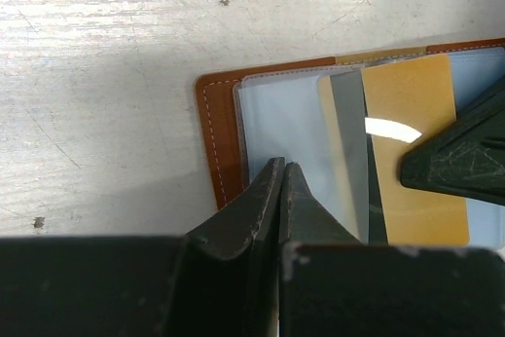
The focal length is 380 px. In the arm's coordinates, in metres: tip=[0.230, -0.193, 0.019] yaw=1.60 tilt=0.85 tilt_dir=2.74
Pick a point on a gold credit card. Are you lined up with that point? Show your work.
Gold credit card: at (410, 144)
Going straight down, the gripper lands at: (276, 165)
Error right in the picture: about 0.053 m
Error up in the picture: about 0.008 m
Picture right, in the arm's axes = (cos(yaw), sin(yaw)) = (cos(1.60), sin(1.60)) = (-0.029, 1.000)
Picture up, in the arm's axes = (-sin(yaw), cos(yaw)) = (-1.000, -0.029)
Move = error right * picture right + error up * picture up = 0.053 * (-0.029, 1.000) + 0.008 * (-1.000, -0.029) = (-0.010, 0.053) m
New position = tip + move = (0.230, -0.193) + (-0.010, 0.053) = (0.220, -0.140) m
Length of the move = sqrt((-0.010)^2 + 0.053^2) = 0.054 m
Lined up (within 0.02 m)? 0.054 >= 0.02, so no
